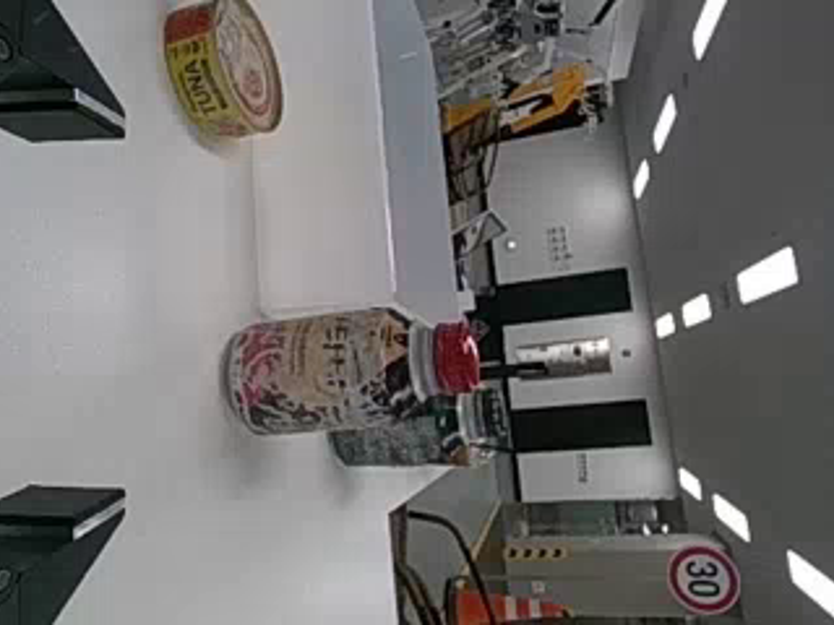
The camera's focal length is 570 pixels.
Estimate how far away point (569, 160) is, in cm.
665.2
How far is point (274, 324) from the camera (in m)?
0.341
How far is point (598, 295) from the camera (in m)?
6.368
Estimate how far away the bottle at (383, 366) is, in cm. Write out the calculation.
True size ≈ 14.1 cm
Edge pixels: (229, 387), (475, 354)
Apparent size = √((475 - 229)² + (387 - 354)²) = 248 px
Depth = focal length · true size / apparent size = 570 · 14.1 / 248 = 32.4 cm
